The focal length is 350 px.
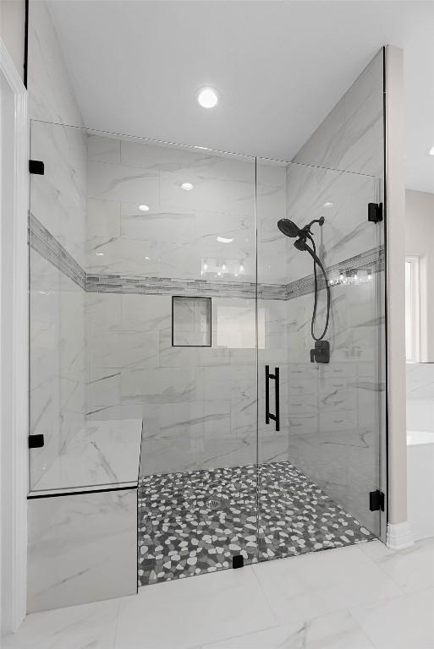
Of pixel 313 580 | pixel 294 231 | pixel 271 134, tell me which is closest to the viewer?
pixel 313 580

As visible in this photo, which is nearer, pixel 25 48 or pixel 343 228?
pixel 25 48

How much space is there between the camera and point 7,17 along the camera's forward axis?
1.31 metres

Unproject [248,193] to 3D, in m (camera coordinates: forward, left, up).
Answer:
(1.87, -0.17, 0.69)

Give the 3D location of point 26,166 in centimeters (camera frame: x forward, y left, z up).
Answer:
(146, 78, 65)

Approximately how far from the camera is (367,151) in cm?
207

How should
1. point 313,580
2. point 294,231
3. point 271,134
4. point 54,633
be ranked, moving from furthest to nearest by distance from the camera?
point 271,134, point 294,231, point 313,580, point 54,633

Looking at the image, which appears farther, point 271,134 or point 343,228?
point 271,134

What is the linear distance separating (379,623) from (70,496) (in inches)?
51.2

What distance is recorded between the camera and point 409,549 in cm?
181

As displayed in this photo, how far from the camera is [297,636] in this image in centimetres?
128

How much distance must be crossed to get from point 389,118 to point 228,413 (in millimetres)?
1810

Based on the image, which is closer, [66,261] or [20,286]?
[20,286]

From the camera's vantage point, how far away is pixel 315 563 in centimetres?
169

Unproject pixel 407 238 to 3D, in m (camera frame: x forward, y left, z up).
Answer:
(3.49, -1.88, 0.85)

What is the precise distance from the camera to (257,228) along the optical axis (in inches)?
73.1

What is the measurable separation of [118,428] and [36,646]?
2.81ft

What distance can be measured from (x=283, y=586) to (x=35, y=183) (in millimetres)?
2054

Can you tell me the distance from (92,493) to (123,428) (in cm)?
42

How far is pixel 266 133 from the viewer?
2738 millimetres

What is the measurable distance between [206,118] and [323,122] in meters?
0.86

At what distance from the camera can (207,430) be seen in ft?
6.21

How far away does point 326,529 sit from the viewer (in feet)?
6.31
